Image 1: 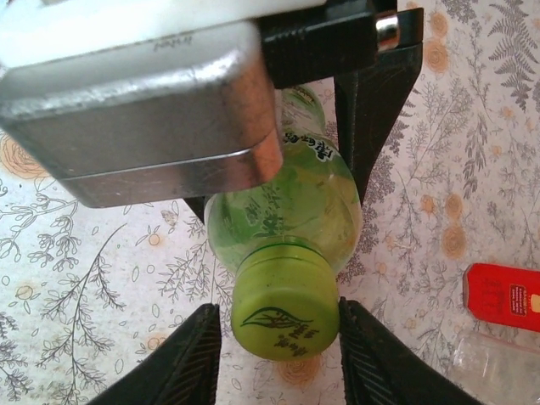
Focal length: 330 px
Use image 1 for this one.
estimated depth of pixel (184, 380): 0.062 m
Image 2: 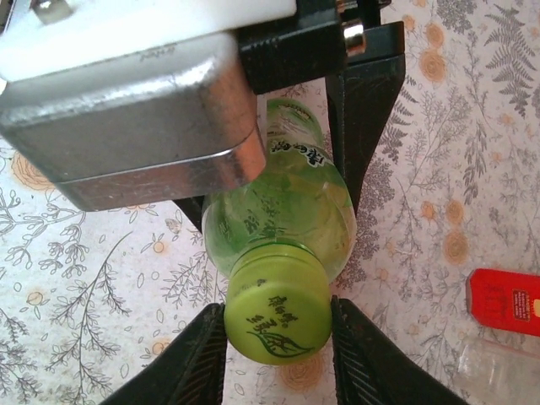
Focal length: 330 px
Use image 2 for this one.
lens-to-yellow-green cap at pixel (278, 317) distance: 0.088 m
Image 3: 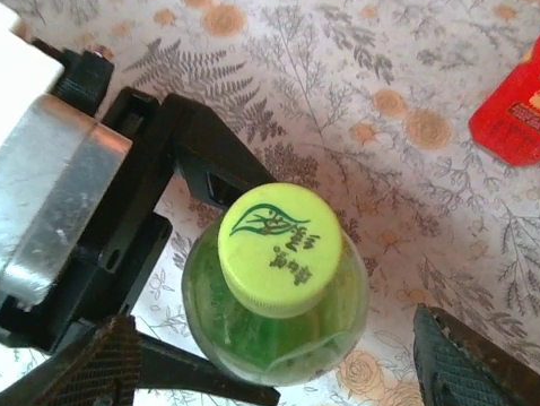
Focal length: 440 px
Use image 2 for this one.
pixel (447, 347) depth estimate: 0.351 m
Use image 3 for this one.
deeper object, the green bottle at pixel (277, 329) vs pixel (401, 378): pixel (401, 378)
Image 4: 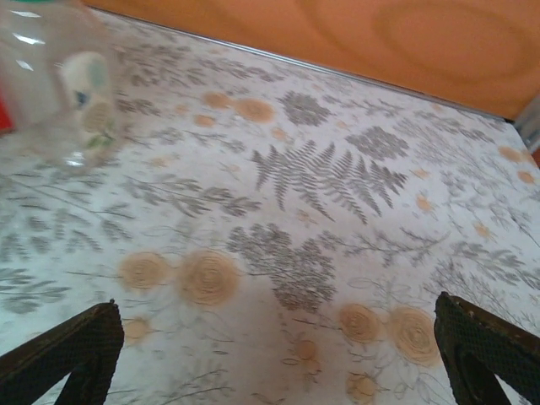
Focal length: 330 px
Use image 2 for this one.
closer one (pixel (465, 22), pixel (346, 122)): pixel (346, 122)
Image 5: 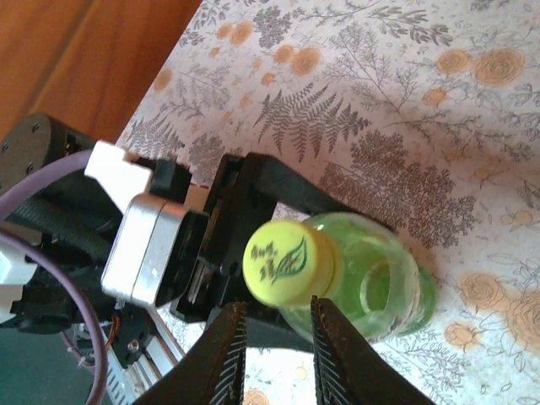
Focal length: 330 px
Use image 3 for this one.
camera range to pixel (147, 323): 0.311 m
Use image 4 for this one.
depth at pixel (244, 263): 0.230 m
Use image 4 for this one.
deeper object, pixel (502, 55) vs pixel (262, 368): pixel (502, 55)
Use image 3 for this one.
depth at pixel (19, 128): 0.091 m
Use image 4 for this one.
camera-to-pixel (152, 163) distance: 0.268 m
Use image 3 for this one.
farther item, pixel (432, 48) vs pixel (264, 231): pixel (432, 48)
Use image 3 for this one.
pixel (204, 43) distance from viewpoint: 0.403 m
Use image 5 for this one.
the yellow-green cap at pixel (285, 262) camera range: 0.107 m
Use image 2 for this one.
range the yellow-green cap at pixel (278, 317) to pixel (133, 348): 0.207 m
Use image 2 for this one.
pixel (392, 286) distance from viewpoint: 0.334 m
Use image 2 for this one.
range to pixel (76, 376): 0.232 m
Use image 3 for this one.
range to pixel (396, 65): 0.395 m
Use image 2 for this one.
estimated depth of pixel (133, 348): 0.247 m
